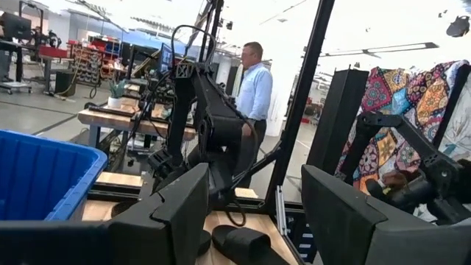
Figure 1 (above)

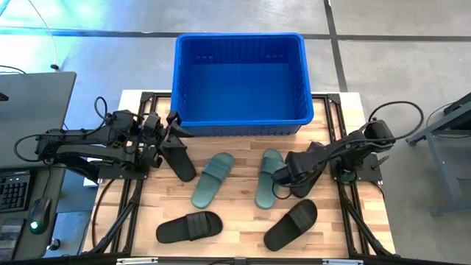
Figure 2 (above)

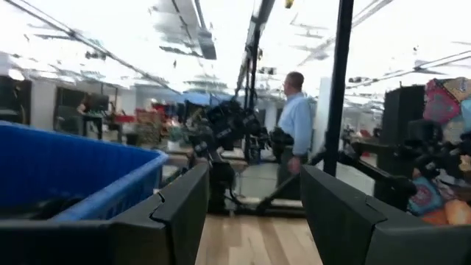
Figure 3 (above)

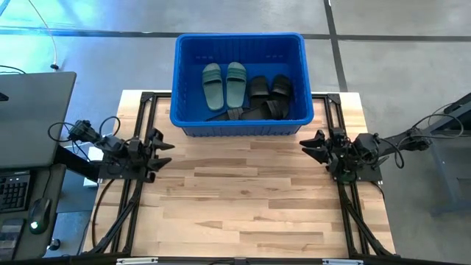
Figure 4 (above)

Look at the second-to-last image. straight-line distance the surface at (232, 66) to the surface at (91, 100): 3.4 metres.
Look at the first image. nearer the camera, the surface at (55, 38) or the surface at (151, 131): The surface at (151, 131).
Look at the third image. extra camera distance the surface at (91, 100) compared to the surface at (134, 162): 4.5 metres.
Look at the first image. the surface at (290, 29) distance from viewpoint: 5.0 metres.
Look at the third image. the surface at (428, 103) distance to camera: 2.7 metres.
